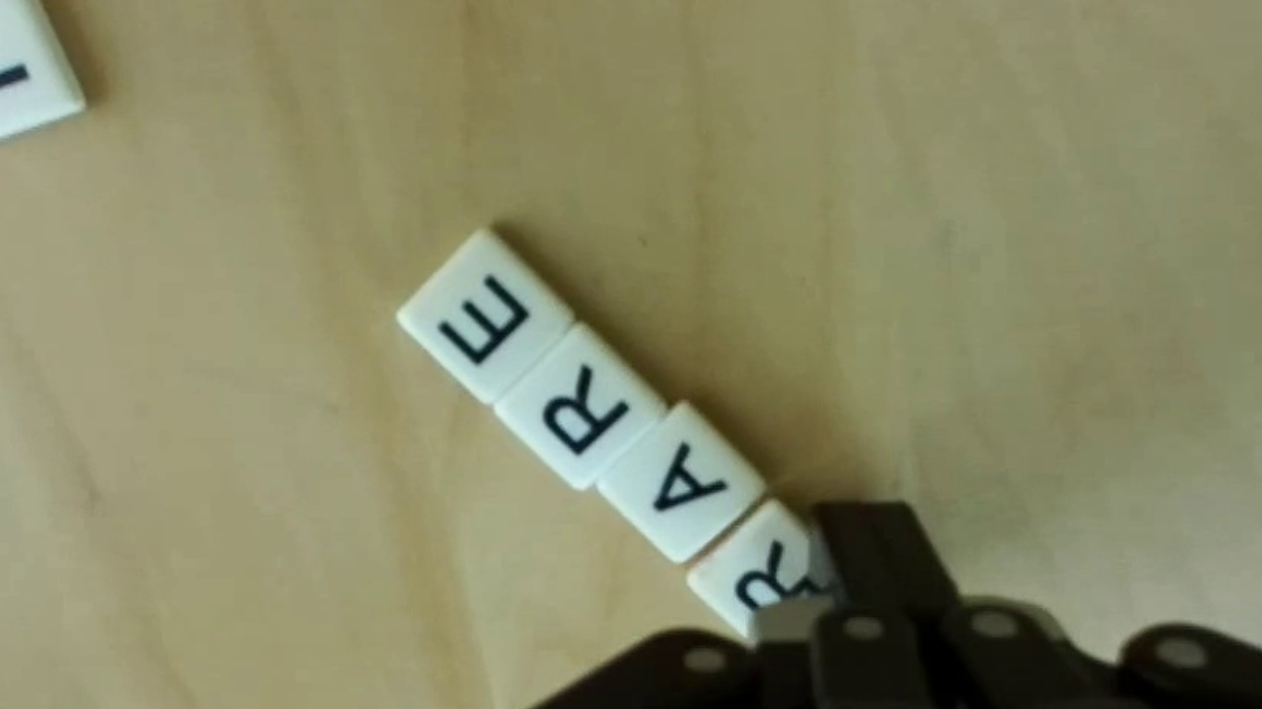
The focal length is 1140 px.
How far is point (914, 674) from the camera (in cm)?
11.8
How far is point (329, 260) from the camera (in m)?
0.16
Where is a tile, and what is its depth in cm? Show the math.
Location: (487, 316)
Endpoints: (439, 270), (533, 363)
Span in the image = sqrt((533 - 439)**2 + (363 - 270)**2) = 132 px
Real span ~ 1.8 cm
Depth = focal length * real span / span in the image = 1140 * 1.8 / 132 = 15.5 cm
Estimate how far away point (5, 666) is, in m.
0.18
